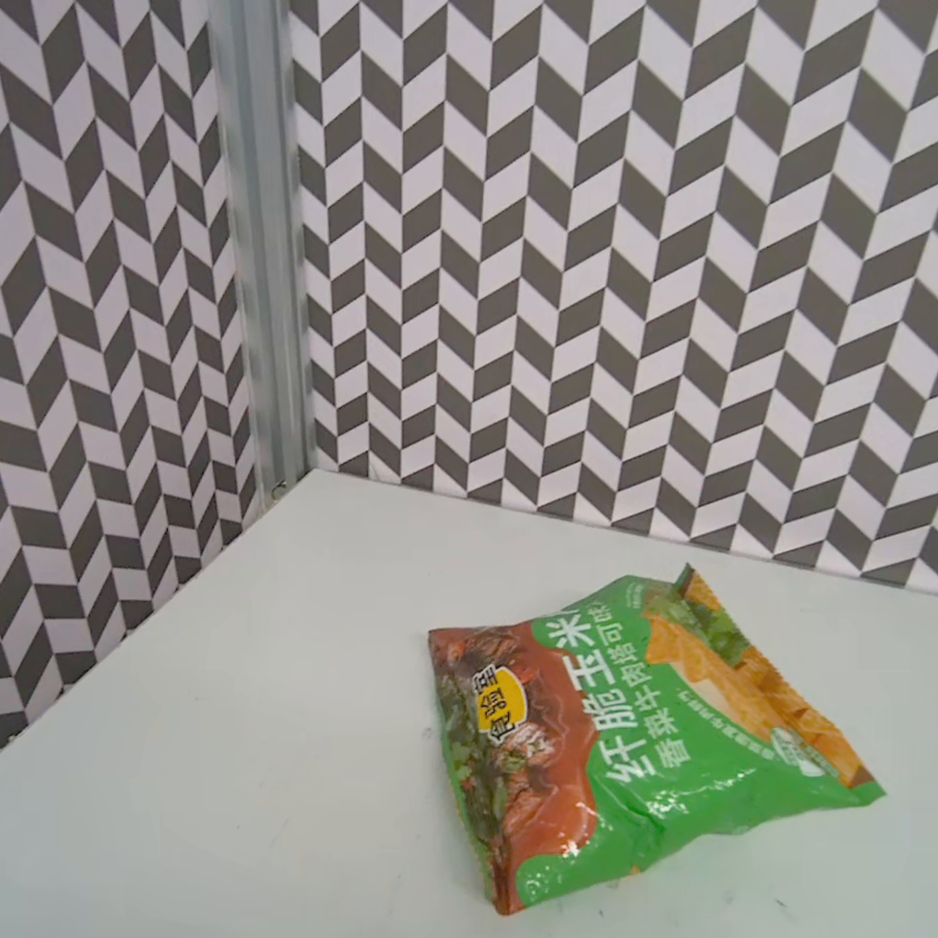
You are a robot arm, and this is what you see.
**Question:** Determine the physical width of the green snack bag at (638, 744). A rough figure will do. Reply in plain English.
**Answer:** From the image, the width of the green snack bag at (638, 744) is estimated at 13 centimetres.

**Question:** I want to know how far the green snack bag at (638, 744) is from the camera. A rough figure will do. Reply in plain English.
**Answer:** The camera's distance to the green snack bag at (638, 744) comes out to 26 centimetres.

